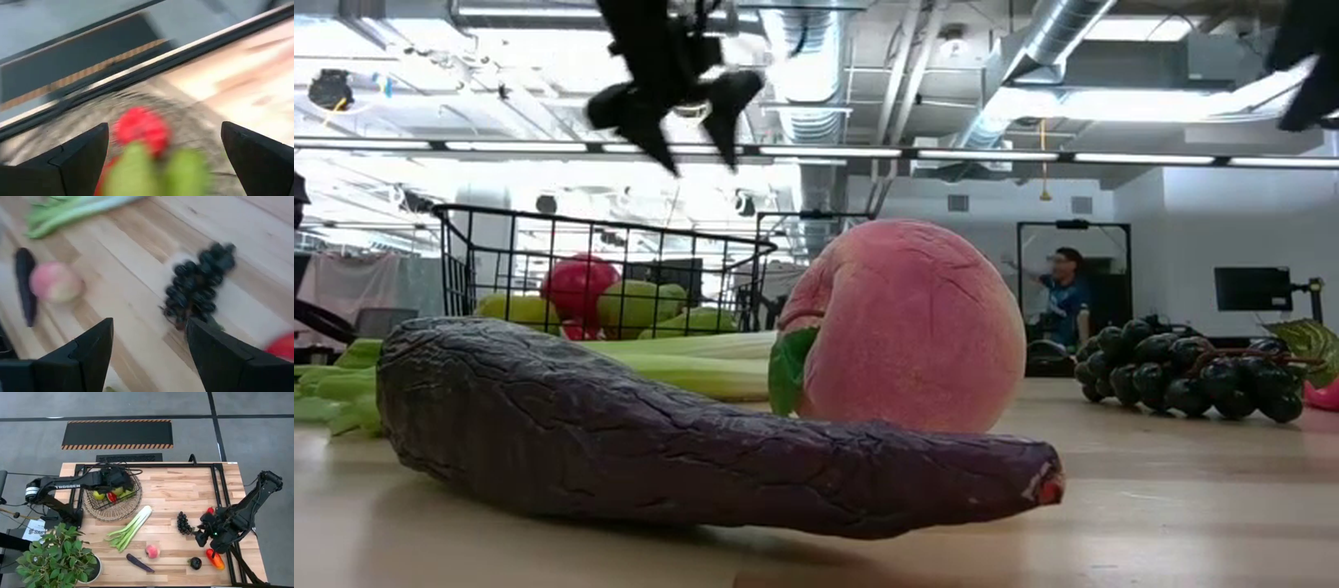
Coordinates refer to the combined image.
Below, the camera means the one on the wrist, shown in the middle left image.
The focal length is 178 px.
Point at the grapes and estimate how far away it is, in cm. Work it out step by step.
Location: (197, 282)
Edge pixels: (177, 329), (214, 243)
Apparent size = sqrt((214 - 177)^2 + (329 - 243)^2) = 94 px
Physical size: about 12.6 cm
Distance = focal length * physical size / apparent size = 178 * 12.6 / 94 = 23.9 cm
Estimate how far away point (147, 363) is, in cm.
26.9
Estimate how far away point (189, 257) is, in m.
0.281
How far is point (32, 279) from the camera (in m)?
0.287
